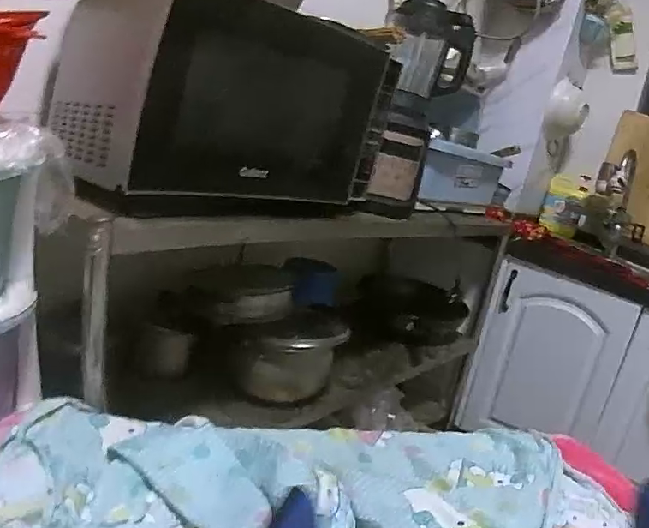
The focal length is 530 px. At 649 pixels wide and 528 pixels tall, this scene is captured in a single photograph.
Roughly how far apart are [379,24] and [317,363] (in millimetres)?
906

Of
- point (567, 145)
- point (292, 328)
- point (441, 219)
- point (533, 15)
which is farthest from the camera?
point (567, 145)

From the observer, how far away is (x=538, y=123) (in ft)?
5.355

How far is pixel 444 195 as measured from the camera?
48.59 inches

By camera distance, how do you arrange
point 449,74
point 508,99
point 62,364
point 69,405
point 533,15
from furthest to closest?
1. point 508,99
2. point 533,15
3. point 449,74
4. point 62,364
5. point 69,405

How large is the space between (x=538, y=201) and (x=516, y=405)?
78.8cm

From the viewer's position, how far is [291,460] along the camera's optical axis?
454mm

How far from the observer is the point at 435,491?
1.647 feet

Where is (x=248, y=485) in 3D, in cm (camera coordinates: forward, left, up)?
(43.5, 7.4, -18.8)

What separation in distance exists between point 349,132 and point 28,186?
474 mm

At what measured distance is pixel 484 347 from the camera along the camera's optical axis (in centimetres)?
150.9

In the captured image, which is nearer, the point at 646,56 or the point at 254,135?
the point at 254,135

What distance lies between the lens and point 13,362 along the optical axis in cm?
56.8

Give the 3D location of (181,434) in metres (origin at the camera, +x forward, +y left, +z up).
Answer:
(0.479, 0.143, -0.154)

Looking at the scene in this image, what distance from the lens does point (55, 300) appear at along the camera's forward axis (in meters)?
0.877

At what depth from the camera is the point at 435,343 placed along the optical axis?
136.3 centimetres

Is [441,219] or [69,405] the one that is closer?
[69,405]

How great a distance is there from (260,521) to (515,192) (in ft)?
4.996

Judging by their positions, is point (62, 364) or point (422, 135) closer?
point (62, 364)

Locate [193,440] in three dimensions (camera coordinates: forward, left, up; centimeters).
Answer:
(47.6, 13.1, -15.9)

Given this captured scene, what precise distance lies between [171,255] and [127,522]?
0.730 meters

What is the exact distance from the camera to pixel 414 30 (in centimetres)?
96.0

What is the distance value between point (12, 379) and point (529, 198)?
1.658 meters
